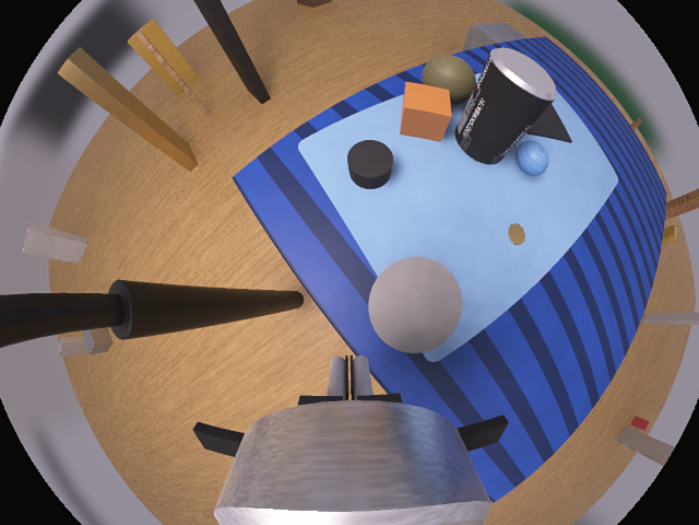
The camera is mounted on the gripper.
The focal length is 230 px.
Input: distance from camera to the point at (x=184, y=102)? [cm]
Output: 143.8
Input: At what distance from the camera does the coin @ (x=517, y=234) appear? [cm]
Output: 20.3
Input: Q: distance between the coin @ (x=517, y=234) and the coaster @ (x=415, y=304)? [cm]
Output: 13.7
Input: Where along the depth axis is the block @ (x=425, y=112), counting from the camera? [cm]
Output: 18.4
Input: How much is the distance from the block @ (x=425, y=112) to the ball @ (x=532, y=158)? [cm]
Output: 12.8
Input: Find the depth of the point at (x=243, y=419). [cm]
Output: 105.2
